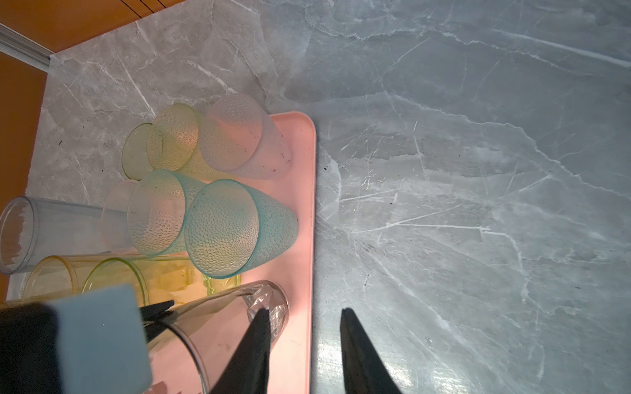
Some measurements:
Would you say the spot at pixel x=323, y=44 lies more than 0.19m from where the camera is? Yes
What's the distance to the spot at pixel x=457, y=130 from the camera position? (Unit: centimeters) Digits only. 25.6
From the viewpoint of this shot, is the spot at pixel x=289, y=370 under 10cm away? No
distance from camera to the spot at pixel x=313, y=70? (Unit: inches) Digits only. 12.6
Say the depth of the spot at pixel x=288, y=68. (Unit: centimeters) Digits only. 33.3
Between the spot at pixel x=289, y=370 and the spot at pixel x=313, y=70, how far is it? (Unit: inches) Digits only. 14.5
